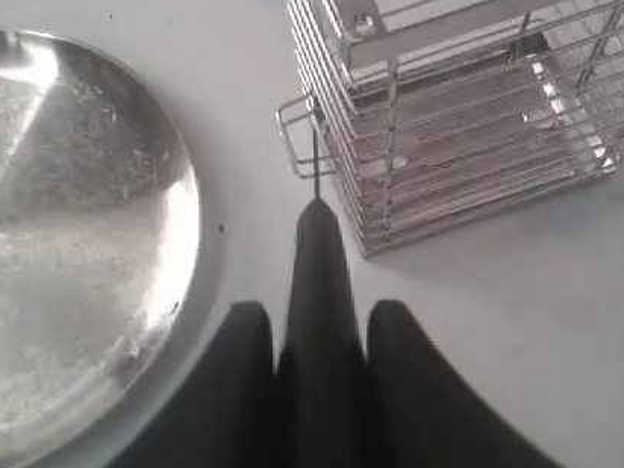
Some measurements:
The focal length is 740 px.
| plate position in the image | (49, 153) |
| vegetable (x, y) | vegetable not visible |
